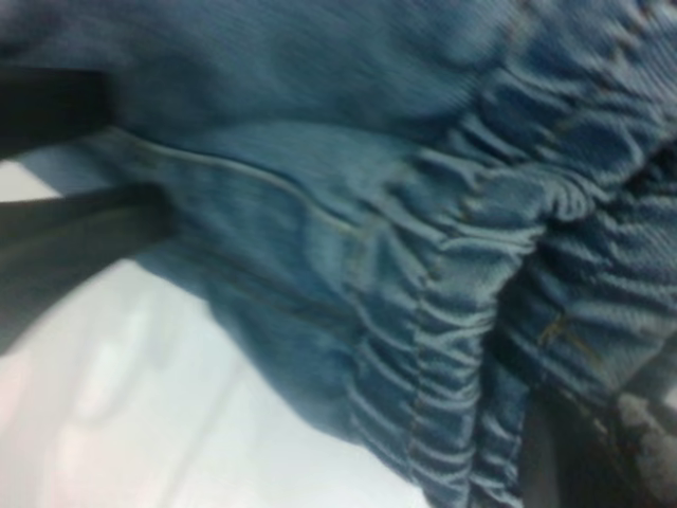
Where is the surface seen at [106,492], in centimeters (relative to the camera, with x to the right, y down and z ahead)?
(-13.1, 13.5, 37.5)

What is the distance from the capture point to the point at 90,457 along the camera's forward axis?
1.262 ft

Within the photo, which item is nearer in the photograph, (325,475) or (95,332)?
(325,475)

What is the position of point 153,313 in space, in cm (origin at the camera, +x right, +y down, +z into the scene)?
(-9.2, 2.8, 33.1)

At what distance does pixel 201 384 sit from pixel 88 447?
124 mm

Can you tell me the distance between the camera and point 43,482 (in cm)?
42.9

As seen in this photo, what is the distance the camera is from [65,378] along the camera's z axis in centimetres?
39.8

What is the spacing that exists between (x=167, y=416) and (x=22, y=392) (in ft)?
0.549

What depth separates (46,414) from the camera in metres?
0.419

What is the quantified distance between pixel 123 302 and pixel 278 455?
0.432 ft

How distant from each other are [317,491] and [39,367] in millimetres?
243

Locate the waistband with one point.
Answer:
(465, 318)

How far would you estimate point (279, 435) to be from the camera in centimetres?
27.4

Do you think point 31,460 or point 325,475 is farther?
point 31,460

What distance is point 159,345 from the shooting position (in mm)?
330

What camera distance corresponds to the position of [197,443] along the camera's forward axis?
314 mm

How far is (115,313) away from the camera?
0.355 metres
